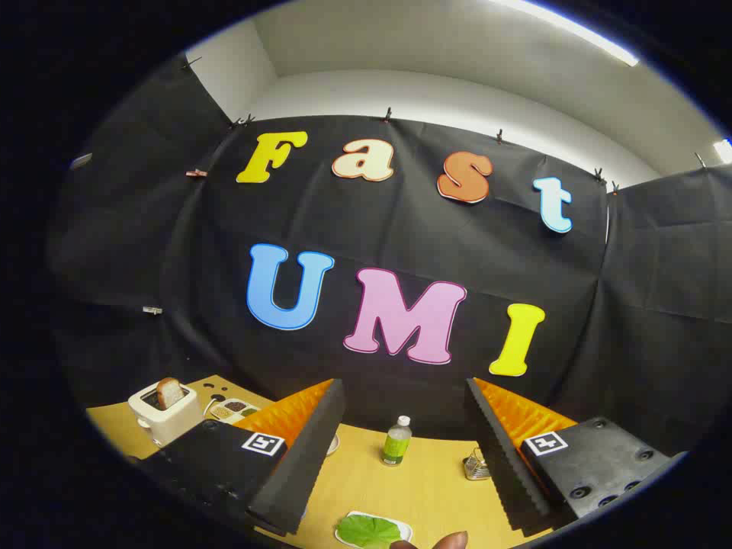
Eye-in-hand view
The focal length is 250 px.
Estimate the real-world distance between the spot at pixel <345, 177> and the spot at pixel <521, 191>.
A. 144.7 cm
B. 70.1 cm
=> B
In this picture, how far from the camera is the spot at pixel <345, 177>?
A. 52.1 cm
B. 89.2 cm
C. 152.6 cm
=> B
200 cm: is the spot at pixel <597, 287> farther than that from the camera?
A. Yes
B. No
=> B
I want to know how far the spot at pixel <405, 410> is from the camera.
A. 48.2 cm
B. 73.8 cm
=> B
